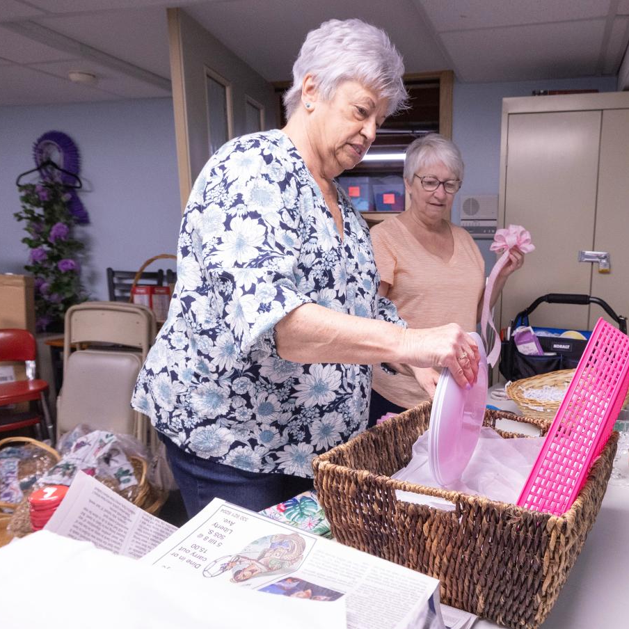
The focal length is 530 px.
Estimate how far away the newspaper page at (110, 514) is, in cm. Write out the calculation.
Edge pixels: (74, 478), (170, 536)
Real size: about 14.1 cm
Size in pixels = sqrt((170 - 74)^2 + (536 - 478)^2) = 112 px
Distance = focal length * real size / size in pixels = 530 * 14.1 / 112 = 66.7 cm
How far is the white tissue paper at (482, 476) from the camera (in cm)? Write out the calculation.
Edge pixels: (394, 475), (534, 463)
Real size: about 22.8 cm
Size in pixels = sqrt((534 - 394)^2 + (475 - 463)^2) = 141 px
Distance = focal length * real size / size in pixels = 530 * 22.8 / 141 = 85.7 cm
